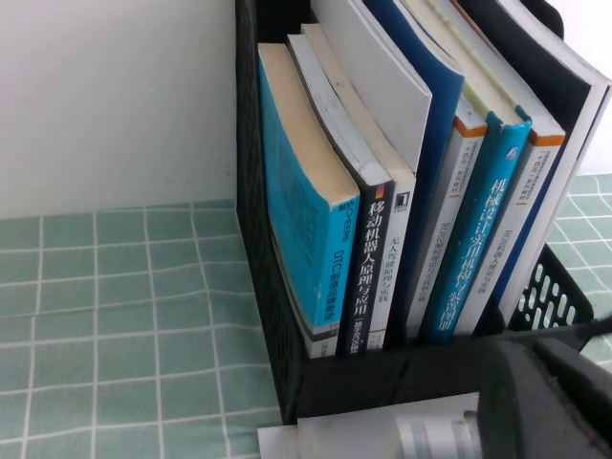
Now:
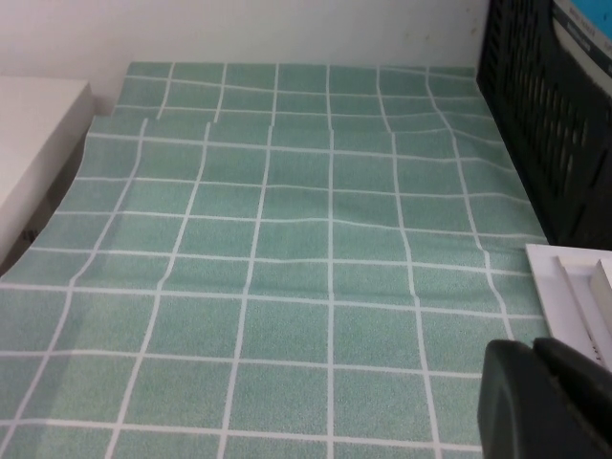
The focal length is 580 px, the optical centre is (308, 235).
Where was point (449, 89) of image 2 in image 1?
[212, 227]
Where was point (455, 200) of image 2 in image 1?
[209, 375]
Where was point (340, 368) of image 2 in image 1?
out of view
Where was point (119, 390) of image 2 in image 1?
out of view
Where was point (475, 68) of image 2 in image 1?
[234, 200]
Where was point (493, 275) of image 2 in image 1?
out of view
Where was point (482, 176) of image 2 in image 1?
[233, 341]
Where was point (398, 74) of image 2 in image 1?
[164, 213]
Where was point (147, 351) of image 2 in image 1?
out of view
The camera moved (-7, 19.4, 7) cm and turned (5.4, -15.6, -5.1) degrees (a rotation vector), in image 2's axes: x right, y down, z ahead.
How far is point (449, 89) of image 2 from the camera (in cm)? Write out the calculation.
In image 1: (212, 227)
Lens distortion: small
With the camera's turn undone = (212, 227) rotated by (-5.4, 15.6, 5.1) degrees = (370, 280)
Shift in y = 280 - 89 = 191 px
Pixels from centre = 280 - 235 = 45 px
Depth = (focal length * move down - pixels from centre * move ahead) / shift = (580 * 19.4 - 45 * 7) / 191 = (11252 - 315) / 191 = 10937 / 191 = 57.3 cm
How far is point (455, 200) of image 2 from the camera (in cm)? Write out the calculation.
In image 1: (209, 375)
Lens distortion: small
With the camera's turn undone = (209, 375) rotated by (-5.4, 15.6, 5.1) degrees = (353, 430)
Shift in y = 430 - 200 = 230 px
Pixels from centre = 430 - 235 = 195 px
Depth = (focal length * move down - pixels from centre * move ahead) / shift = (580 * 19.4 - 195 * 7) / 230 = (11252 - 1365) / 230 = 9887 / 230 = 43.0 cm
